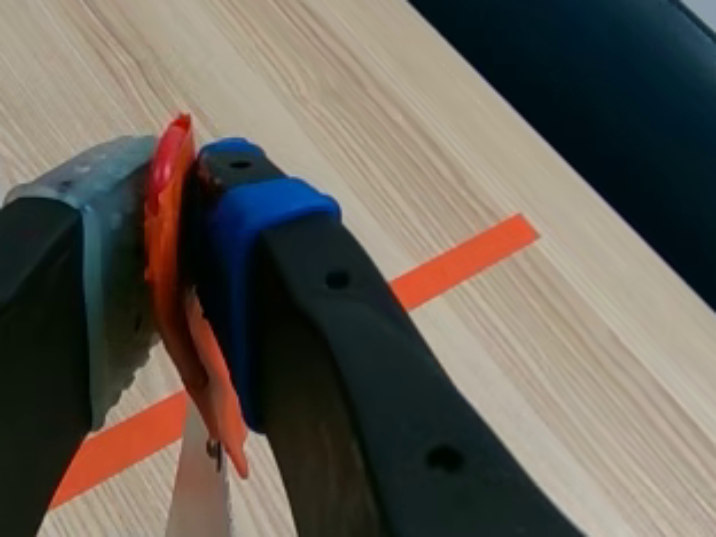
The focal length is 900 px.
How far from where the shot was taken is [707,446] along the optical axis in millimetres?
509

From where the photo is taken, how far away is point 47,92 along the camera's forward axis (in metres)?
0.499

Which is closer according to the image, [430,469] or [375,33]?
[430,469]

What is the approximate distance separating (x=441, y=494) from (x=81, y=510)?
355 millimetres

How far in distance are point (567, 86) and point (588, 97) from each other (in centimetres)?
1.6

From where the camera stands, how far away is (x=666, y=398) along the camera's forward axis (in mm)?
518

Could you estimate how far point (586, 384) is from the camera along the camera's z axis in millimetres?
506

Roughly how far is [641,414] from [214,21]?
0.346m

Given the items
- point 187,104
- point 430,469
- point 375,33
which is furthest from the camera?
point 375,33

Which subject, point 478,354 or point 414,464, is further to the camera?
point 478,354

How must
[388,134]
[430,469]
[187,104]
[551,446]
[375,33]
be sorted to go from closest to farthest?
1. [430,469]
2. [551,446]
3. [187,104]
4. [388,134]
5. [375,33]

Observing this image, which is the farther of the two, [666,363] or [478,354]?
[666,363]

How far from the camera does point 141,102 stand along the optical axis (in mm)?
517

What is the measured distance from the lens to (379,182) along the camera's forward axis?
540mm

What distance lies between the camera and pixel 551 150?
60.1 centimetres

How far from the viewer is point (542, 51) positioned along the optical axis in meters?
0.631

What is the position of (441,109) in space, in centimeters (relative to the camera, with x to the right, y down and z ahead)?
(5.4, -10.5, 59.1)

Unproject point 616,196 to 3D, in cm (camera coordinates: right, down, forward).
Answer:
(17.1, -5.0, 61.6)

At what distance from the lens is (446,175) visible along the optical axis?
0.560 m

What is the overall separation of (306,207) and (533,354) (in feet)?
1.370

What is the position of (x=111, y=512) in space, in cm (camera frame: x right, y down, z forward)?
(-10.6, 10.4, 39.0)

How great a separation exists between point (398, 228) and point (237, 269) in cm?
42.5

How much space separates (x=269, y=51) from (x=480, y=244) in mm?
183
